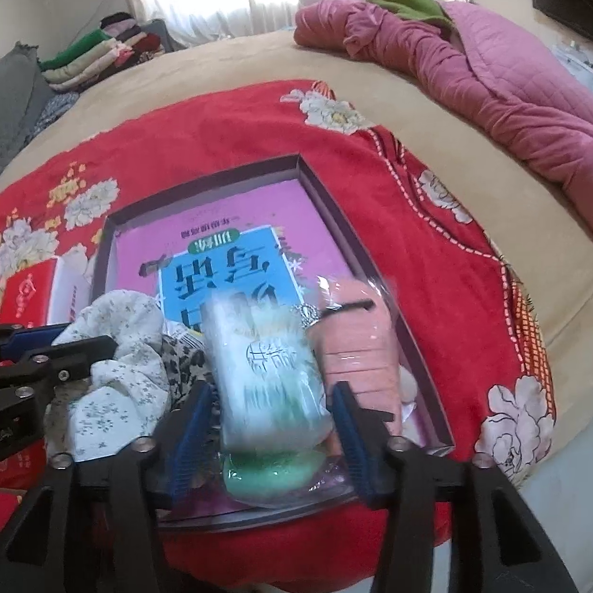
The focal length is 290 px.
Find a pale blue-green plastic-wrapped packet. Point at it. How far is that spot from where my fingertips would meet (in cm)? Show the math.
Where the fingertips would meet: at (276, 392), depth ≈ 12.9 cm
Pale blue-green plastic-wrapped packet: at (268, 380), depth ≈ 12.8 cm
Forward = object depth − fingertip depth = 12.8 − 12.9 = -0.1 cm
Right of the fingertips ≈ -0.4 cm
Down from the fingertips ≈ -0.6 cm
Distance = √(forward² + right² + down²) = √((-0.1)² + (-0.4)² + (-0.6)²) = 0.7 cm
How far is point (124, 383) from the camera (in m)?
0.111
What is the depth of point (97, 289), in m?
0.232
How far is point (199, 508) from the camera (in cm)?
15.9
